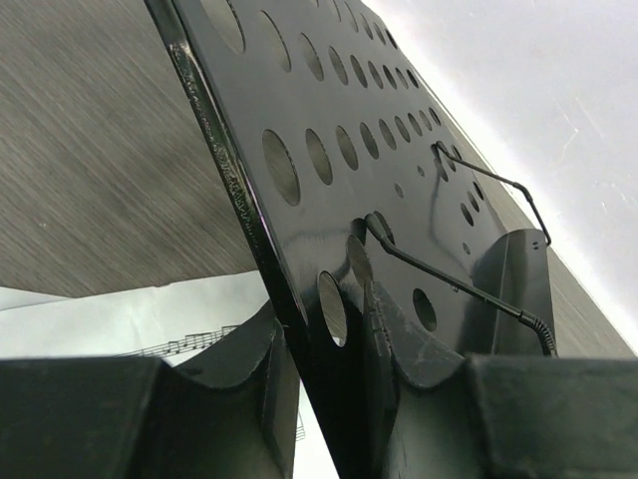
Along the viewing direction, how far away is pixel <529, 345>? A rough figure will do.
Maybe 25 centimeters.

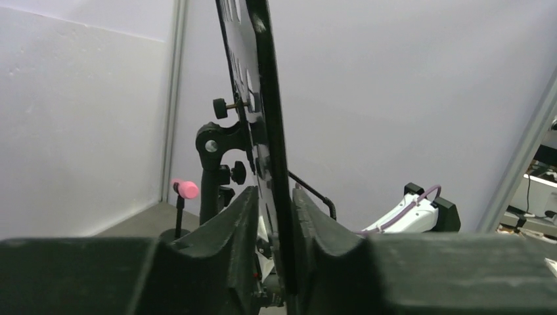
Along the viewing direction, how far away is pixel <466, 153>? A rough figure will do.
Maybe 72 centimeters.

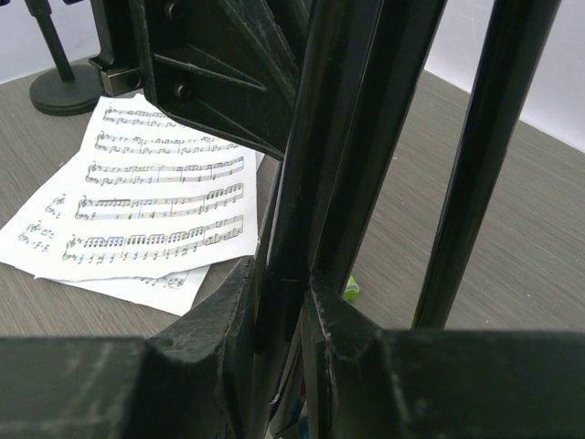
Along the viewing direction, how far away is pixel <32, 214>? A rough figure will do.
Maybe 41 centimeters.

